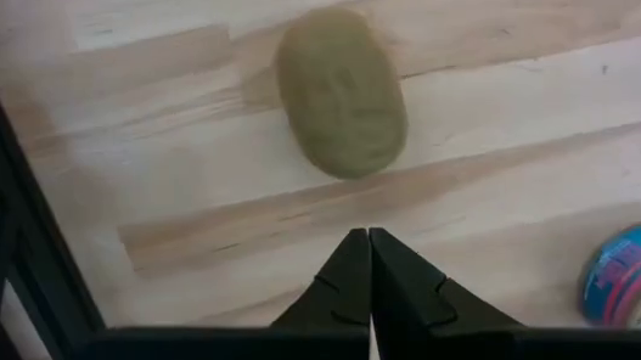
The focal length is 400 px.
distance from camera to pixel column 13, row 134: 19.1cm.
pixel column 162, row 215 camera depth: 20.9cm.
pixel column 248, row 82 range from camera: 18.7cm.
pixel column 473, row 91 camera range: 19.0cm.
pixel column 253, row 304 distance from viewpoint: 23.0cm.
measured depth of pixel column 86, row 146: 19.6cm.
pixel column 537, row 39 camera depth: 18.2cm.
